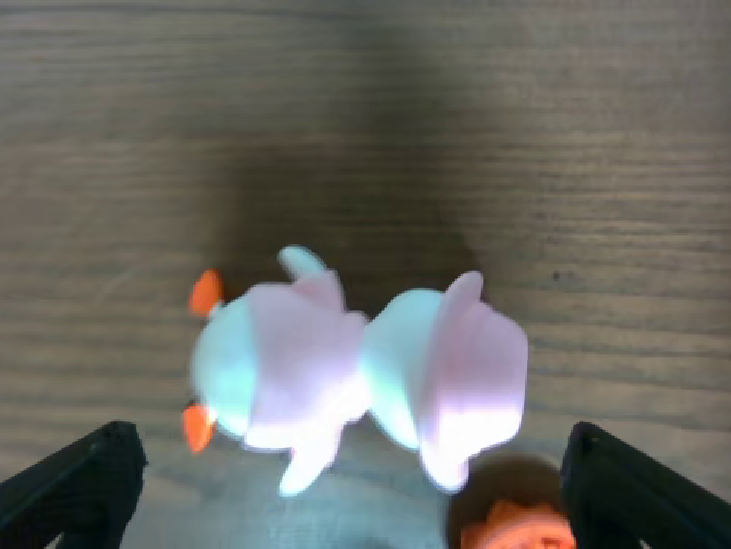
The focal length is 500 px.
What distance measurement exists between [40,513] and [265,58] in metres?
0.182

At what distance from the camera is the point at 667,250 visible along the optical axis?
0.643 feet

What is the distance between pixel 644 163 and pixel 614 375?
84mm

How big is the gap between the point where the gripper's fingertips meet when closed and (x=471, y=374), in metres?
0.058

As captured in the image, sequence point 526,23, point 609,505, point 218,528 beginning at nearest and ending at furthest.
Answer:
point 609,505, point 218,528, point 526,23

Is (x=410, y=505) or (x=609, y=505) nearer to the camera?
(x=609, y=505)

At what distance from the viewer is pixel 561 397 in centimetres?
18.9

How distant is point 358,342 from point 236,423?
4.5 cm

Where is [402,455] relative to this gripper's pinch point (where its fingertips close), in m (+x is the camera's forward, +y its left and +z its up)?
(0.091, -0.019, -0.034)

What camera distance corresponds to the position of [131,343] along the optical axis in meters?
0.189

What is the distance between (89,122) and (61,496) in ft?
0.567

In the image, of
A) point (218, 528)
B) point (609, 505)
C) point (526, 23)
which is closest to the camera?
point (609, 505)

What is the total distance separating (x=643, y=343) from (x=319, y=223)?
0.435ft

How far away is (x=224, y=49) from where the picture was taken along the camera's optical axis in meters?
0.202

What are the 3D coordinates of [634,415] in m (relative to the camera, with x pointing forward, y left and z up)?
(0.189, -0.101, -0.053)

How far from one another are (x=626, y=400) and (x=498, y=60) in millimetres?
142

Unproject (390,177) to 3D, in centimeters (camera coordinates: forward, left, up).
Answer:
(19.7, -1.0, 3.8)

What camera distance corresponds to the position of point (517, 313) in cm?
19.2

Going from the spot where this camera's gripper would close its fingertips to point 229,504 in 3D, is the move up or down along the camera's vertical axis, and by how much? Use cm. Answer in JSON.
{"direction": "down", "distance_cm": 5.3}

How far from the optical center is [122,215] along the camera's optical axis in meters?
0.194

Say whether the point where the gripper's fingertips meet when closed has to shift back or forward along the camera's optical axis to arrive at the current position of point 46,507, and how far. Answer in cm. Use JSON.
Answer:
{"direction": "back", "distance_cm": 2.6}

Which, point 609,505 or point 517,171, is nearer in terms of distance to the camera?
point 609,505

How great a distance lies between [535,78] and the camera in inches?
7.96

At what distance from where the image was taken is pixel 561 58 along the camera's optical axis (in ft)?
0.667

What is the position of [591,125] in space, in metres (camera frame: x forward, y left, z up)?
(0.201, -0.090, 0.059)

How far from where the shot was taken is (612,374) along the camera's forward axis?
19.1cm

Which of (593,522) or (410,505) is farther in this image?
(410,505)
